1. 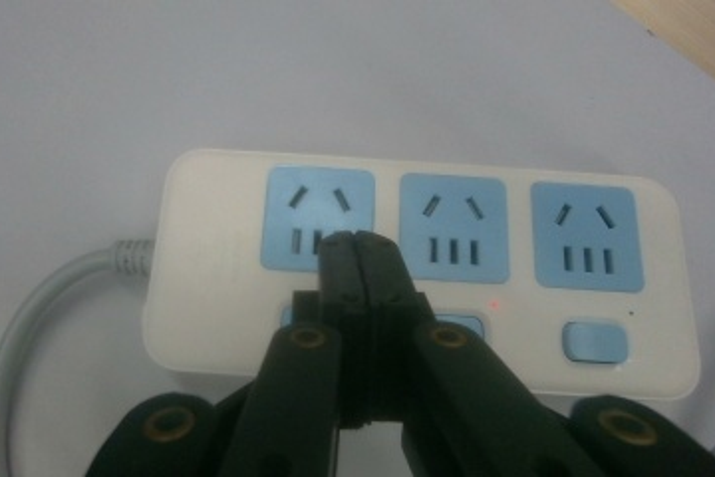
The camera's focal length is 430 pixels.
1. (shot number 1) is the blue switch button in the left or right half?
Right.
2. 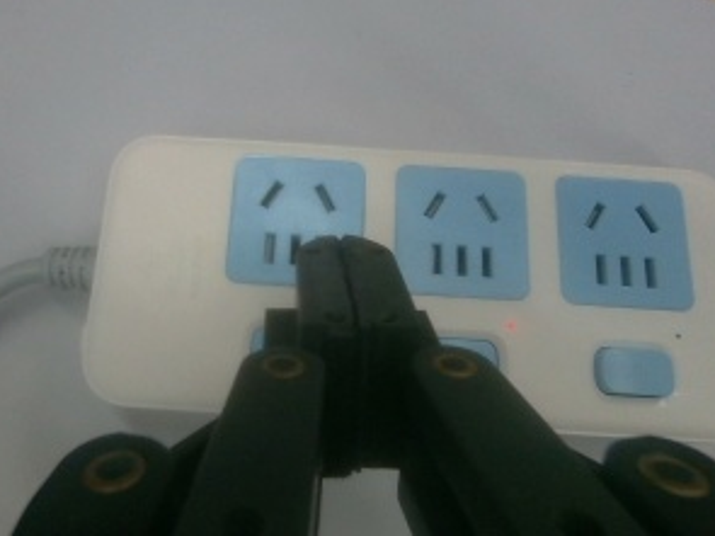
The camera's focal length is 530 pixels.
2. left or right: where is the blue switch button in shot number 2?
Right.
